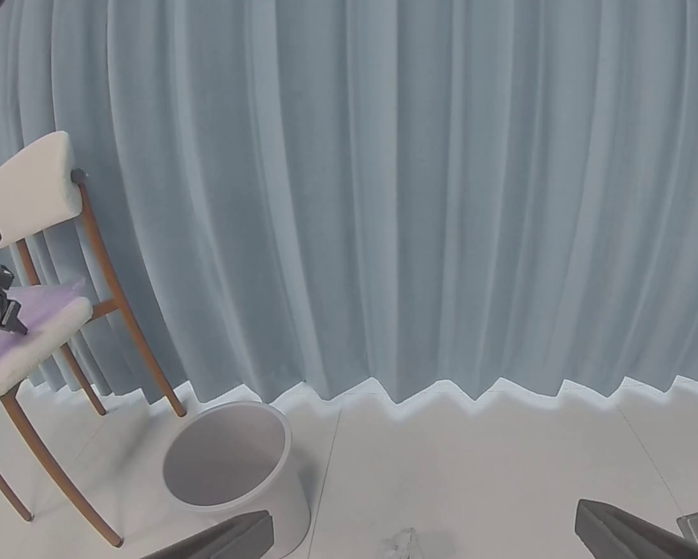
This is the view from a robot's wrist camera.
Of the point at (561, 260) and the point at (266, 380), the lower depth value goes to the point at (561, 260).
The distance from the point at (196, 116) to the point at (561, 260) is 81.0 centimeters.
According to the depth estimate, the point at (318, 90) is 63.2 centimeters from the camera.
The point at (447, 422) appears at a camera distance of 74.6 centimeters.
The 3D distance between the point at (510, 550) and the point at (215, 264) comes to 83.1 centimeters.
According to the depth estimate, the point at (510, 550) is 41.1 centimeters from the camera.
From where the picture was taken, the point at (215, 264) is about 73.9 centimeters away.
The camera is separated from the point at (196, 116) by 64.3 centimeters.
